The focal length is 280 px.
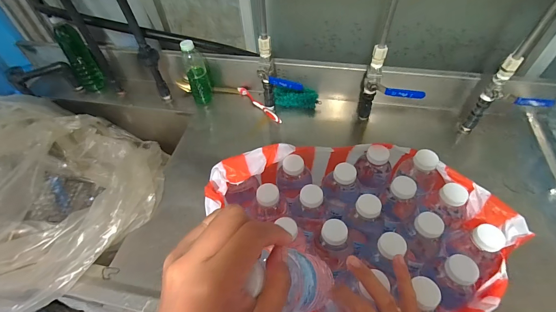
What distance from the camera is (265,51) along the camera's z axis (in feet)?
2.110

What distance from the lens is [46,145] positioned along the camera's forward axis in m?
0.638

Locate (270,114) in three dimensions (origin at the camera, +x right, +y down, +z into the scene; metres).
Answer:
(-0.021, -0.113, 0.764)

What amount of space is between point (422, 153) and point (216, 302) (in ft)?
1.180

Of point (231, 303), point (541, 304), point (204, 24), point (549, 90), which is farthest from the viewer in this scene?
point (204, 24)

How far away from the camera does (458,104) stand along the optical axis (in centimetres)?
78.4

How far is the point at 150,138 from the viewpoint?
3.048 feet

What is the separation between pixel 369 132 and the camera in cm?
76.7

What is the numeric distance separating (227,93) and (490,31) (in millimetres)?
693

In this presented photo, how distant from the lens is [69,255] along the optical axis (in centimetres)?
51.2

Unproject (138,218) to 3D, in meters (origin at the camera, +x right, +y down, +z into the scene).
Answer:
(-0.288, 0.129, 0.588)

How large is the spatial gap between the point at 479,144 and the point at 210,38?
79.6cm

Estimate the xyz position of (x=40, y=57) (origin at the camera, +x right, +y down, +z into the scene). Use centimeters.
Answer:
(-73.6, -30.5, 88.2)

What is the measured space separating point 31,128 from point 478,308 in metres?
0.893

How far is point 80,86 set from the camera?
868mm

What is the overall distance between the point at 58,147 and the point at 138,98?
0.854 feet

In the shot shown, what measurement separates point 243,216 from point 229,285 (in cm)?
4.1

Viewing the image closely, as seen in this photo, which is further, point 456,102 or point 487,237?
point 456,102

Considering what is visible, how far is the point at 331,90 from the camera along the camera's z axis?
102.7cm

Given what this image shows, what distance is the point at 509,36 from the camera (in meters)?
0.672

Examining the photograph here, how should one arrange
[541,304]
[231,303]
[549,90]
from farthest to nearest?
[549,90], [541,304], [231,303]

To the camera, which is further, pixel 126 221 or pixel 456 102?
pixel 456 102
